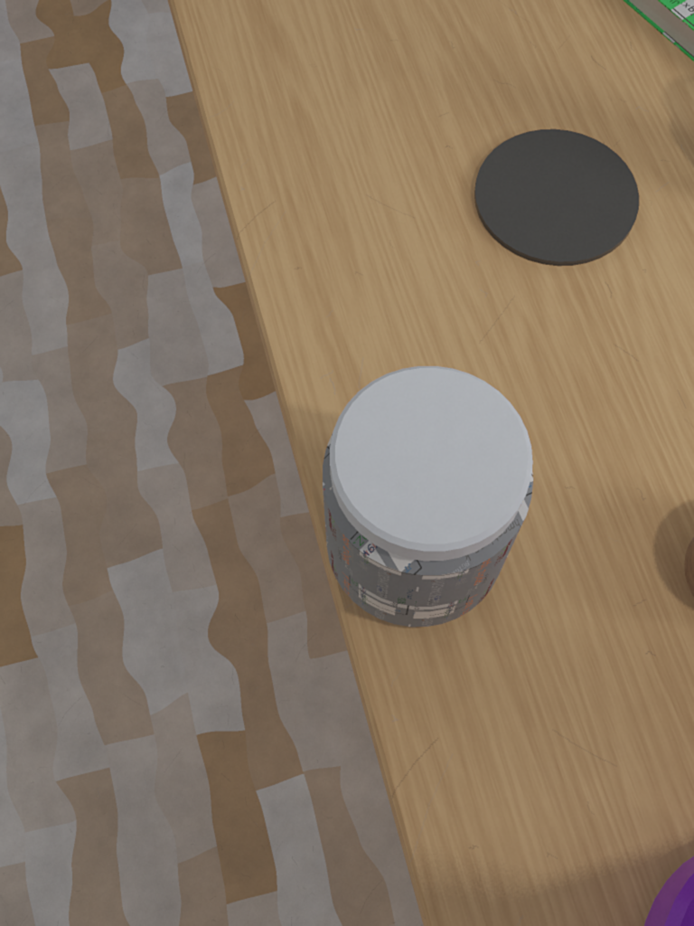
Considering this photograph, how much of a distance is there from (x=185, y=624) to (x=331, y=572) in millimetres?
703

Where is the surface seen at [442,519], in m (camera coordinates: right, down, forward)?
(0.034, 0.020, 0.352)

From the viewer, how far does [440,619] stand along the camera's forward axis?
1.406 feet

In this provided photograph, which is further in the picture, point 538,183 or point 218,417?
point 218,417

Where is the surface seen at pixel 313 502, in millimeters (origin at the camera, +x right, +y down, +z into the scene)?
(-16, 18, 466)

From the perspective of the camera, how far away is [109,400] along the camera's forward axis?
123.4 cm

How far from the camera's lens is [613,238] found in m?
0.52

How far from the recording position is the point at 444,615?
0.42m

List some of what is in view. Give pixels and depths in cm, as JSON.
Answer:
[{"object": "jar", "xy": [425, 494], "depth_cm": 35.6}]

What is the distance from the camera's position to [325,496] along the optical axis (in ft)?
1.24

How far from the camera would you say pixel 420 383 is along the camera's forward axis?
374 mm

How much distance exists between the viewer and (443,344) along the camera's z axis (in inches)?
19.64

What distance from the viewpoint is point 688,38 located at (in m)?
0.57

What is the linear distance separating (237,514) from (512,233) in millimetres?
711

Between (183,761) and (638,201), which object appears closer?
(638,201)

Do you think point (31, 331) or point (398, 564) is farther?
point (31, 331)

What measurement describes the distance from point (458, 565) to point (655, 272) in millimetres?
235

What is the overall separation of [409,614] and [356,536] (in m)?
0.07
